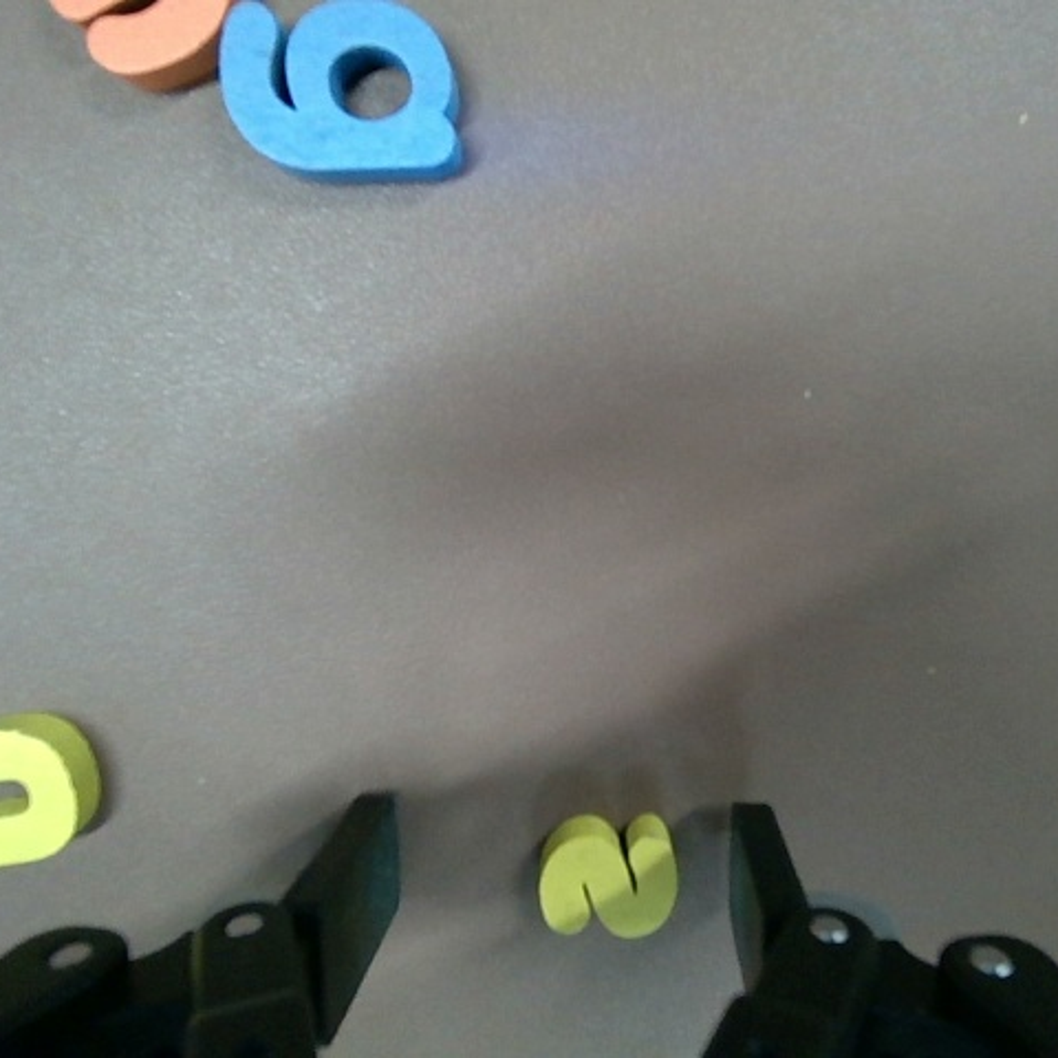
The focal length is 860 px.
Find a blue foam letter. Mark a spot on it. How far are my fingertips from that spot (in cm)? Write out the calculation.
Where the fingertips would meet: at (568, 843), depth: about 16.4 cm
Blue foam letter: at (314, 137), depth: about 12.5 cm
Ahead = object depth - fingertip depth = 12.5 - 16.4 = -3.9 cm
Right of the fingertips: about -3.5 cm
Down from the fingertips: about -11.8 cm
Total distance = sqrt(ahead^2 + right^2 + down^2) = sqrt((-3.9)^2 + (-3.5)^2 + (-11.8)^2) = 12.9 cm
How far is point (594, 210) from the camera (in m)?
0.138
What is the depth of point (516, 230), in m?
0.138
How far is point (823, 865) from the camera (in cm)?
16.2
